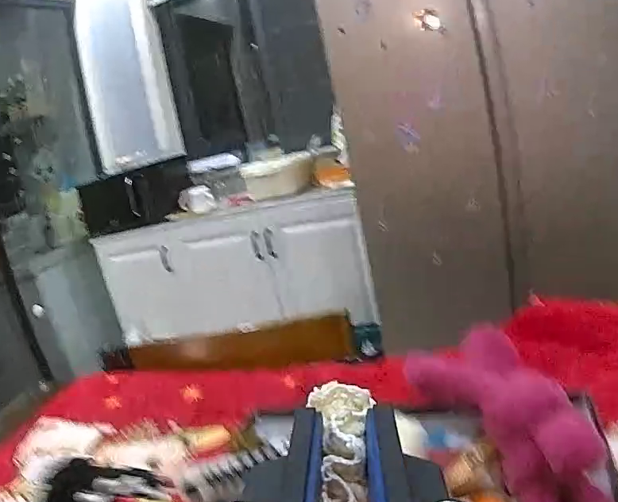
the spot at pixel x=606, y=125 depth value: 1.04 m
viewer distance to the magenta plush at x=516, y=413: 0.28 m
